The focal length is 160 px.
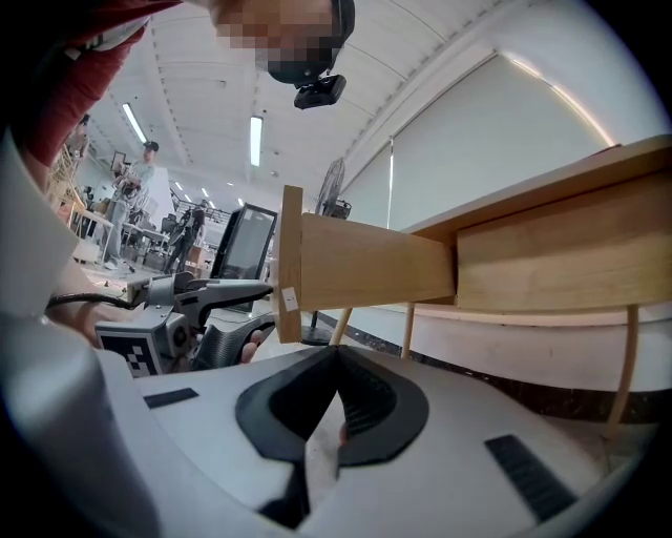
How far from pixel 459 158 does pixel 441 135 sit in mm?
426

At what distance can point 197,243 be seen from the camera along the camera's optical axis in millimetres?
2876

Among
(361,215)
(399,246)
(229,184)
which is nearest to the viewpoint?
(399,246)

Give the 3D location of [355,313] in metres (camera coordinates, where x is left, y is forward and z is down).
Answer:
(-0.135, 1.309, 0.400)

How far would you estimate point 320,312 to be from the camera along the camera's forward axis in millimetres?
2057

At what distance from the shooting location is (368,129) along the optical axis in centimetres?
193.2

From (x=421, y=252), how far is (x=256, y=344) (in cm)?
21.5

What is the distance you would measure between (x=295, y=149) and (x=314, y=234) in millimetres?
3472

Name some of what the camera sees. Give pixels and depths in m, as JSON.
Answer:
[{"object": "small sticker", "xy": [290, 298], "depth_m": 0.107}]

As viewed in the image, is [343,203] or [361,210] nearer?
[343,203]

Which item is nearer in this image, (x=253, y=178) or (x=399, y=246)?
(x=399, y=246)

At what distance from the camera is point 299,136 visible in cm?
229.4

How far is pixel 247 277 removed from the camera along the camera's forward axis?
4.480 feet

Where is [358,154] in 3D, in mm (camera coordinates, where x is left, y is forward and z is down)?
(-322, 2345, -1898)

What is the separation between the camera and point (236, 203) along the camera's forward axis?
13.925 ft

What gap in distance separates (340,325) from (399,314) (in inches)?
19.80

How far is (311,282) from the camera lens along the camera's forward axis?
116 millimetres

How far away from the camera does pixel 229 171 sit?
331.6 centimetres
